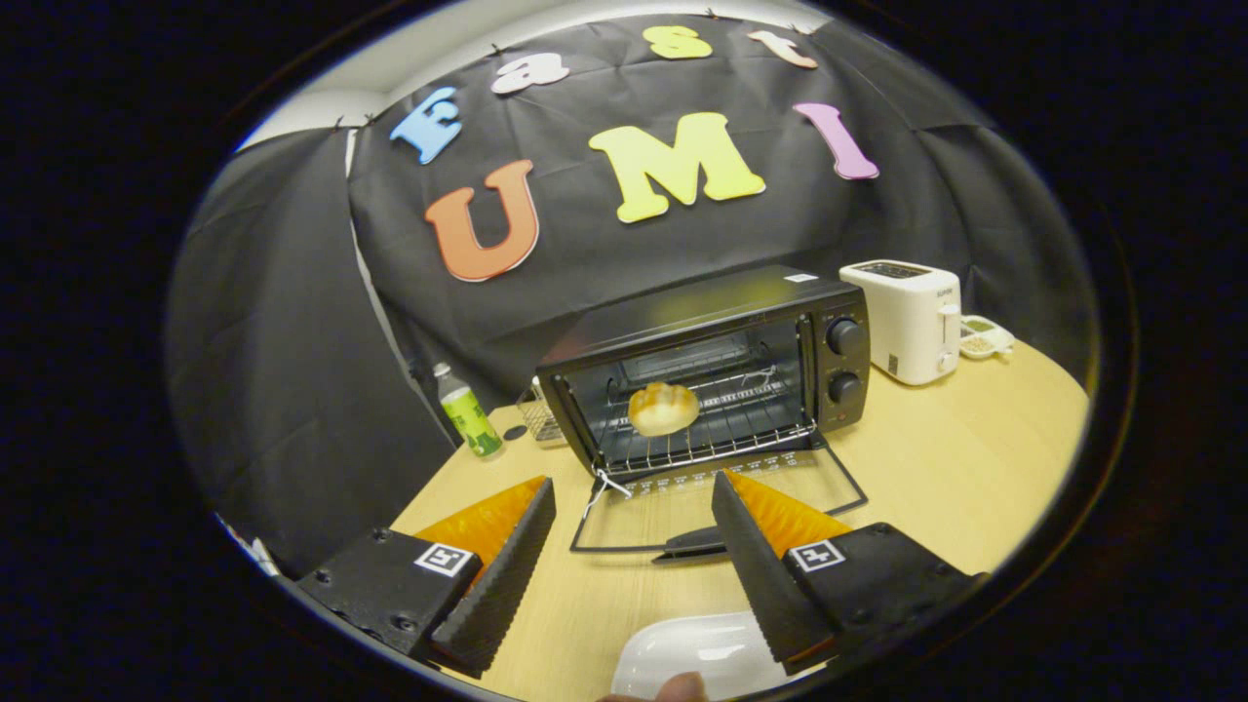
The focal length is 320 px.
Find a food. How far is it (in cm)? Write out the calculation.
Position in the image: (663, 408)
Opposite edges: (628, 409), (699, 409)
Apparent span = 699 - 628 = 71 px
True span: about 7.3 cm
Distance = focal length * true span / apparent span = 320 * 7.3 / 71 = 32.9 cm
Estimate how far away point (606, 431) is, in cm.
37.0
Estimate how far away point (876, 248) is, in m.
0.569
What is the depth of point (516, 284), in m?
0.678
